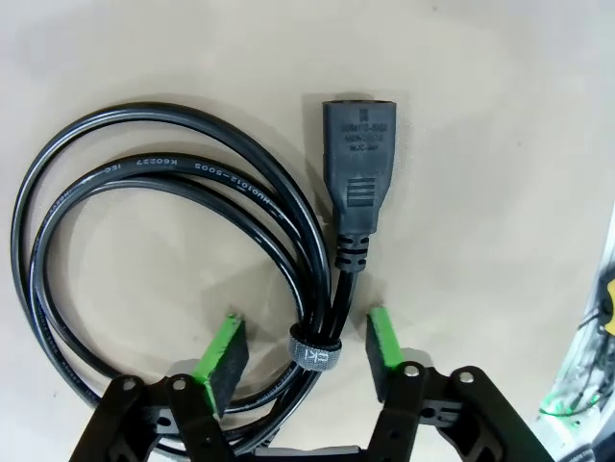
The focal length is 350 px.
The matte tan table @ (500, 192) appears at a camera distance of 0.134 meters.
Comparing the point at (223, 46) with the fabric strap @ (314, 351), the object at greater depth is the fabric strap @ (314, 351).
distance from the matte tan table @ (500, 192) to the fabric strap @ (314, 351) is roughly 0.103 meters
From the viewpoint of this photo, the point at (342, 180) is 0.109 meters away.
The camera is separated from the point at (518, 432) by 0.071 meters.
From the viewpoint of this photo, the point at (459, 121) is 0.120 meters away.
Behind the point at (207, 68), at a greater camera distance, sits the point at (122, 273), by 0.027 meters.
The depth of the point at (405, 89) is 0.114 meters.
